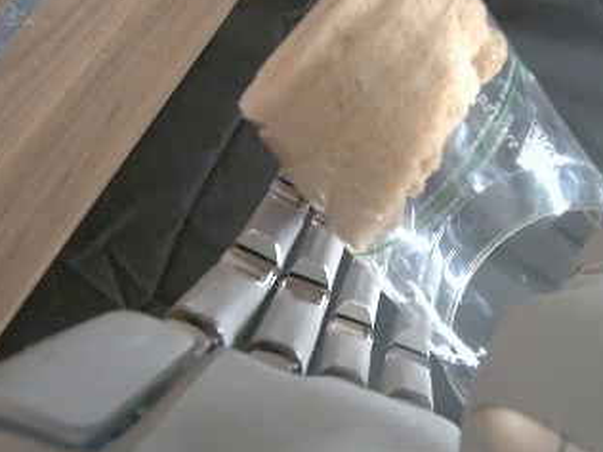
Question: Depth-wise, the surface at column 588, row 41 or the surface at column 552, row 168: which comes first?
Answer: the surface at column 552, row 168

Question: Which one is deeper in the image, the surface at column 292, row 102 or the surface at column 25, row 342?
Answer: the surface at column 25, row 342

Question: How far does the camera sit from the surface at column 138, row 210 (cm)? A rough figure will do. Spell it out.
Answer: sixty centimetres

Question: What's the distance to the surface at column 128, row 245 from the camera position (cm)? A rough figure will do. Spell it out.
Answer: sixty centimetres

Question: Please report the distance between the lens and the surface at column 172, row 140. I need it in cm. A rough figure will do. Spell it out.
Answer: sixty-two centimetres

